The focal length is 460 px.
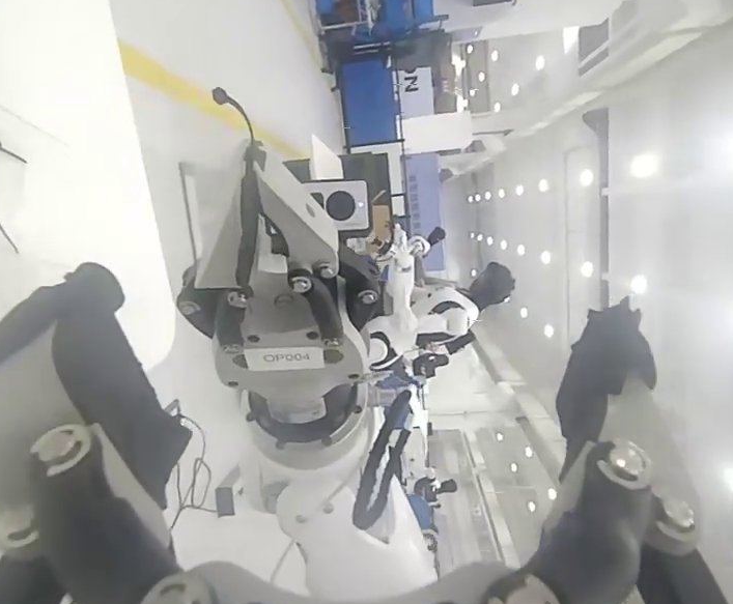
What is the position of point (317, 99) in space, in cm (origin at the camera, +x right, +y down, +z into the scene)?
(-51.9, -212.8, 484.7)

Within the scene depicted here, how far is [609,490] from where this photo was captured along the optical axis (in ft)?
0.249

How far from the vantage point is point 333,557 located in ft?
0.952

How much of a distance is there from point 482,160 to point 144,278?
6.826 m

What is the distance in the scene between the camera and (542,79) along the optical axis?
626.9 cm

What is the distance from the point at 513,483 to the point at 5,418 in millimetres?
6492

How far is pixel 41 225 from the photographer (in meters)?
0.353

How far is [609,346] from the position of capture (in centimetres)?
10.1

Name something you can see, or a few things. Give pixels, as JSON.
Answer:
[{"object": "zip tie", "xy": [222, 97]}]

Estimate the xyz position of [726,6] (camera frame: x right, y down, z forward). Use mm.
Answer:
(3416, -2807, 4410)

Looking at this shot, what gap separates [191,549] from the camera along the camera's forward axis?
5.736 feet

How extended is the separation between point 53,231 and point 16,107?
0.302 ft

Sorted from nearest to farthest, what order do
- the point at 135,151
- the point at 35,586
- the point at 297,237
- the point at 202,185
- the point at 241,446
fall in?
the point at 35,586 < the point at 297,237 < the point at 135,151 < the point at 202,185 < the point at 241,446

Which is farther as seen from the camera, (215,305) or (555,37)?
(555,37)

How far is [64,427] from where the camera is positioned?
0.077 m

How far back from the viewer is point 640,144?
5.449 meters

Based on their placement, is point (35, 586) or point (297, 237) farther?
point (297, 237)

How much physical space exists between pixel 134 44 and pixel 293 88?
8.034ft
